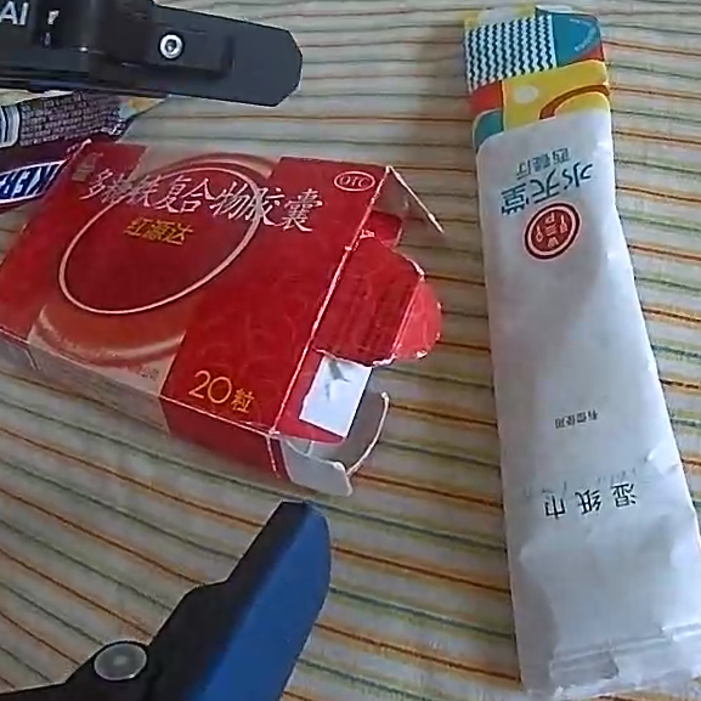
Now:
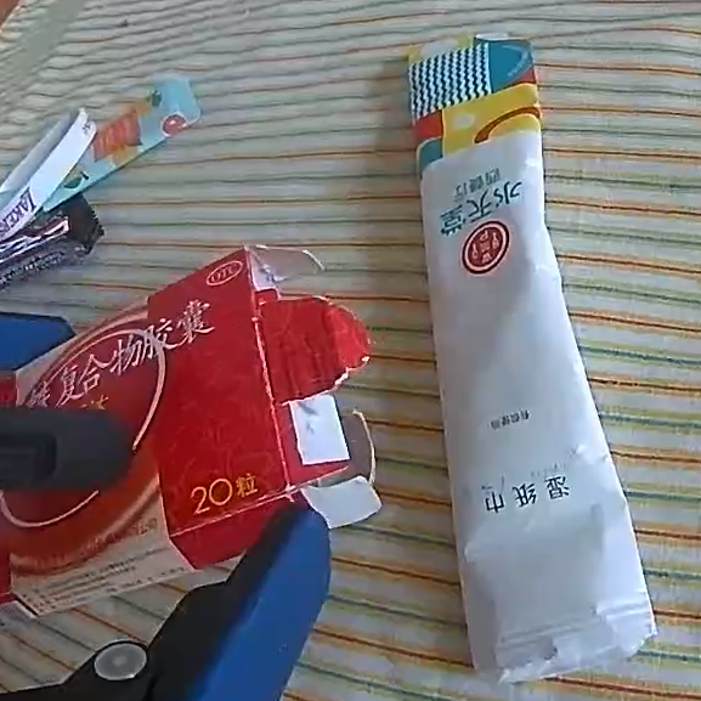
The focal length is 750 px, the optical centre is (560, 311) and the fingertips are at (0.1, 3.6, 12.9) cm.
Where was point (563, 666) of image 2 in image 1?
[620, 685]
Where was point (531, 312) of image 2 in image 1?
[602, 304]
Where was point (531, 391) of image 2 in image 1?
[600, 390]
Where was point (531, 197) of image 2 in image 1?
[602, 181]
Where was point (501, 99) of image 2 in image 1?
[567, 74]
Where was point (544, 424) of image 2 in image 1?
[613, 426]
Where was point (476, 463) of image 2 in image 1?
[536, 463]
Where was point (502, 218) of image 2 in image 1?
[570, 200]
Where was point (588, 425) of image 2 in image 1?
[660, 431]
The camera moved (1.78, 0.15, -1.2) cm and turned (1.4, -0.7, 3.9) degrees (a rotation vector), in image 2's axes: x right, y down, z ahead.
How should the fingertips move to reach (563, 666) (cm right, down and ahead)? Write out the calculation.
Match in image 1: (620, 685)
Lens distortion: too large to triangulate
Depth ~ 14.3 cm
Right of the camera ~ 0.0 cm
Down from the camera ~ 7.3 cm
From the fingertips = (right, down, depth) - fingertips = (0.0, 7.3, 14.3) - (0.1, 3.6, 12.9) = (-0.1, 3.7, 1.4) cm
Between the fingers? no
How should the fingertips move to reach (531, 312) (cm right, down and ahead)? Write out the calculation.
Match in image 1: (602, 304)
Lens distortion: small
Corrected for the turn = (602, 304) rotated by (-1.4, 0.7, -3.9) degrees = (611, 319)
Shift in x = 611 - 531 = 80 px
Pixels from centre = 611 - 560 = 51 px
Depth = (focal length * move right - pixels from centre * move ahead) / shift = (750 * 1.78 - 51 * (-1.2)) / 80 = (1335 - (-61.2)) / 80 = 1396.2 / 80 = 17.5 cm
Right of the camera = (x - centre x) * depth / focal length = (531 - 560) * 17.5 / 750 = -0.7 cm
Down from the camera = (y - centre y) * depth / focal length = (312 - 311) * 17.5 / 750 = 0.0 cm
From the fingertips = (right, down, depth) - fingertips = (-0.7, 0.0, 17.5) - (0.1, 3.6, 12.9) = (-0.8, -3.6, 4.6) cm
Between the fingers? no
